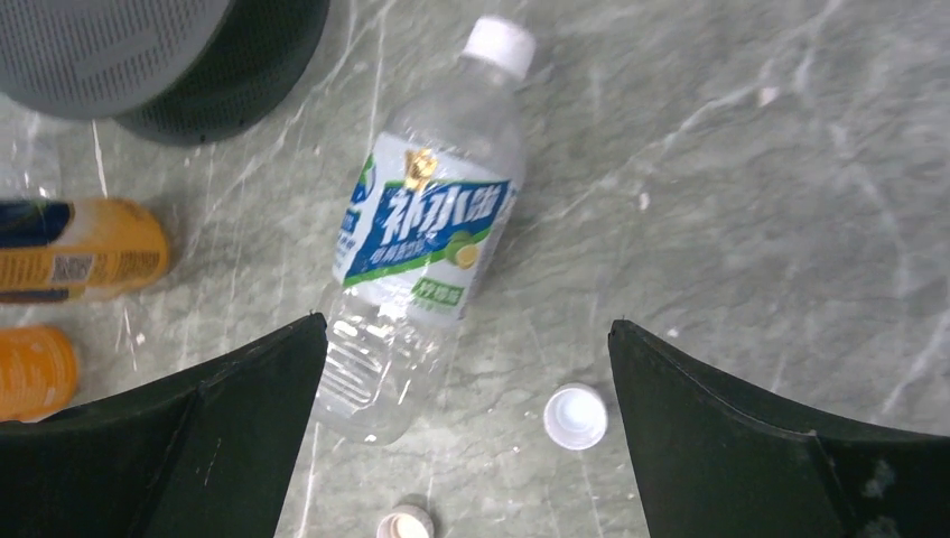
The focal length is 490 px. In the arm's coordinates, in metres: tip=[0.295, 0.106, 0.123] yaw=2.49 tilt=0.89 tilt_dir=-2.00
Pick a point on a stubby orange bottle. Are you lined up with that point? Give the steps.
Stubby orange bottle: at (37, 358)
Spot straight below the gripper: (531, 300)
Error right in the picture ≈ -0.314 m
Error up in the picture ≈ -0.042 m
Picture right, in the arm's axes = (cos(yaw), sin(yaw)) = (cos(2.49), sin(2.49)) = (-0.795, 0.606)
Picture up, in the arm's axes = (-sin(yaw), cos(yaw)) = (-0.606, -0.795)
Move = error right * picture right + error up * picture up = -0.314 * (-0.795, 0.606) + (-0.042) * (-0.606, -0.795) = (0.275, -0.157) m
New position = tip + move = (0.295, 0.106) + (0.275, -0.157) = (0.570, -0.051) m
Length of the move = sqrt(0.275^2 + (-0.157)^2) = 0.317 m
Lined up (within 0.02 m)? 0.317 >= 0.02, so no
